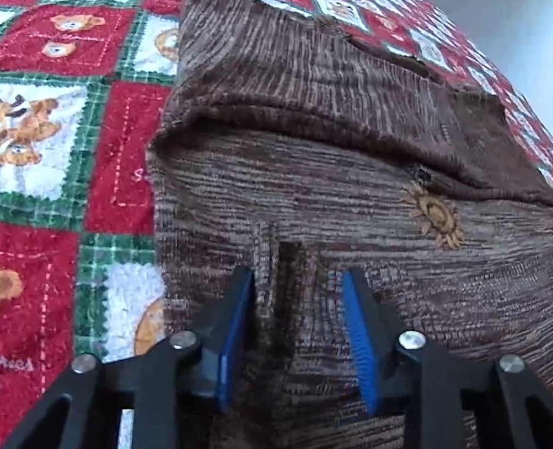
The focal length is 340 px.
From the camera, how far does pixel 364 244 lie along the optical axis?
0.147m

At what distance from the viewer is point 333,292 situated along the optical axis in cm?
12.5

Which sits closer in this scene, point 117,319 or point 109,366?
point 109,366

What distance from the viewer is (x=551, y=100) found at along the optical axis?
3.944ft

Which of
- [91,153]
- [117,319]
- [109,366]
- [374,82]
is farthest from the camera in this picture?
[374,82]

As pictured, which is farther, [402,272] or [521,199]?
[521,199]

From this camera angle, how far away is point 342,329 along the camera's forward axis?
117 mm

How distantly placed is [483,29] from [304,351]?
2.308 meters

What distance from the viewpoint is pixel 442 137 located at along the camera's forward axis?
229 mm

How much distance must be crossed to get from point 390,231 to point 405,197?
33 mm

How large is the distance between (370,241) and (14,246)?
0.146m

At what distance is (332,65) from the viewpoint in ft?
0.756

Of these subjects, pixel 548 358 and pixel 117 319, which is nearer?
pixel 117 319

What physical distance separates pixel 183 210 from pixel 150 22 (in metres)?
0.155

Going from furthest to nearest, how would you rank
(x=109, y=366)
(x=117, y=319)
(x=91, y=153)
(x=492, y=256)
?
(x=492, y=256) > (x=91, y=153) > (x=117, y=319) > (x=109, y=366)

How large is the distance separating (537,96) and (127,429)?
1990mm

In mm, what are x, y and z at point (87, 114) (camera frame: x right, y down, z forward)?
(-87, -48, 131)

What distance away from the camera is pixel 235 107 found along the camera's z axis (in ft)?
0.497

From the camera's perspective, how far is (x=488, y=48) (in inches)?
61.18

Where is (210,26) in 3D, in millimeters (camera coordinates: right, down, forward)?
(-45, -126, 187)

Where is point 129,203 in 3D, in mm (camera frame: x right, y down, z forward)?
(-56, -7, 118)

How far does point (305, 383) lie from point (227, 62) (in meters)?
0.161

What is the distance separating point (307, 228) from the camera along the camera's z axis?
5.52 inches
